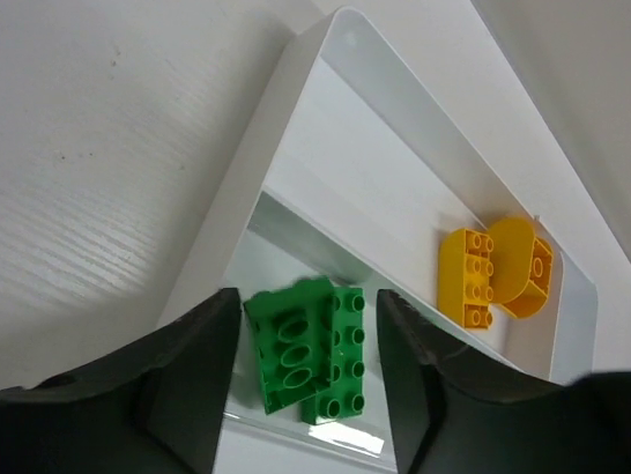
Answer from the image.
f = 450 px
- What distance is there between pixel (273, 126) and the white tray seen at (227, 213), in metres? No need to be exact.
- 0.04 m
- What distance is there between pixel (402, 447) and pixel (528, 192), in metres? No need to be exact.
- 0.34 m
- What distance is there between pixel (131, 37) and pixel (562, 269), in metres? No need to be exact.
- 0.32 m
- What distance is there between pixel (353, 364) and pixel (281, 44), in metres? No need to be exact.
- 0.16 m
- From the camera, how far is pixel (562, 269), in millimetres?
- 334 mm
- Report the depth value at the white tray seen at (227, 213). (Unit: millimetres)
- 174 mm
